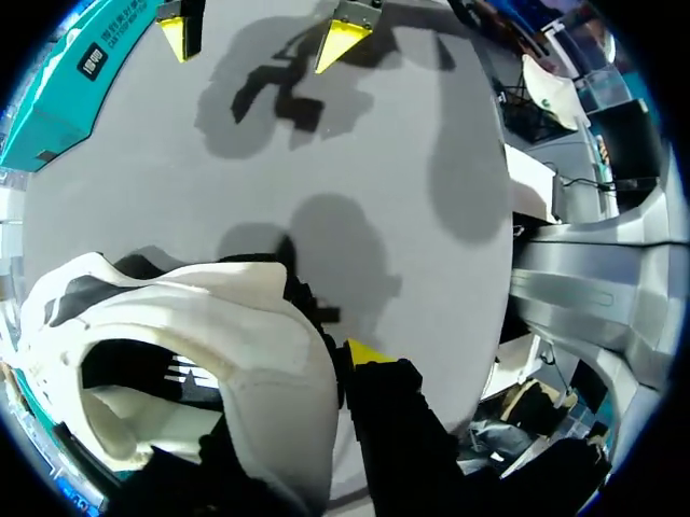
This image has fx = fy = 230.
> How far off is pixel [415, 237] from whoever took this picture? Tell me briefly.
Looks like 22.0 centimeters.
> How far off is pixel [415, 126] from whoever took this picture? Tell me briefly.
21.1 centimeters from the camera.
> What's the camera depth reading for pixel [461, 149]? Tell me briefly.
Around 22.2 centimeters.
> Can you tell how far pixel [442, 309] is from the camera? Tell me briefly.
23.2 centimeters or so.
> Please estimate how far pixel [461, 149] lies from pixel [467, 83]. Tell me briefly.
13.2 centimeters
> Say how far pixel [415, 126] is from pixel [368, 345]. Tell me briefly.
~24.1 centimeters
